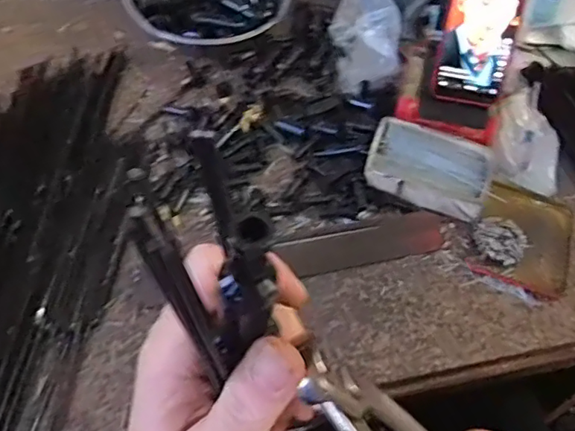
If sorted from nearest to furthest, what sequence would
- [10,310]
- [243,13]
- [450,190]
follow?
[10,310] → [450,190] → [243,13]

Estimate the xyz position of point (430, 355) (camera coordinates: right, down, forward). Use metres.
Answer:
(0.129, 0.126, 0.493)

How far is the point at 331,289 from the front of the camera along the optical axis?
53.0cm

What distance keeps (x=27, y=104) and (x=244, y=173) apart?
25.6 centimetres

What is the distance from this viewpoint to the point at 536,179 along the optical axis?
0.594m

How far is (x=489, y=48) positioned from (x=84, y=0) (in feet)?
1.832

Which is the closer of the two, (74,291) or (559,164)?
(74,291)

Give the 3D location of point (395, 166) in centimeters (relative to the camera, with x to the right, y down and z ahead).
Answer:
(11.7, -5.3, 58.5)

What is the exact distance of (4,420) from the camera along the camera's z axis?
46.4cm

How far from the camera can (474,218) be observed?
1.852 feet

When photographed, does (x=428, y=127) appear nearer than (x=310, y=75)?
Yes

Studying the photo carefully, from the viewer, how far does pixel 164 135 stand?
633 millimetres

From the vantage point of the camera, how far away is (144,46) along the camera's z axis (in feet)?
2.362

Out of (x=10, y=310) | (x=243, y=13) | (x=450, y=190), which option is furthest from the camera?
(x=243, y=13)

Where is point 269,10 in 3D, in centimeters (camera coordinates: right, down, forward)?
(-2.2, -26.2, 69.1)

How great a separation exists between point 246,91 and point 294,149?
0.113 metres

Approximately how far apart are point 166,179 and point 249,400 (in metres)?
0.445

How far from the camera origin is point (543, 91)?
0.655 metres

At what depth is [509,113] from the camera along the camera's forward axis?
637 mm

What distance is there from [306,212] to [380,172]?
0.292 ft

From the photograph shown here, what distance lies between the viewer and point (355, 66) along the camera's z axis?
699mm

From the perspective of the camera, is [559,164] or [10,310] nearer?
[10,310]

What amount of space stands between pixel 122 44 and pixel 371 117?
33.8 cm
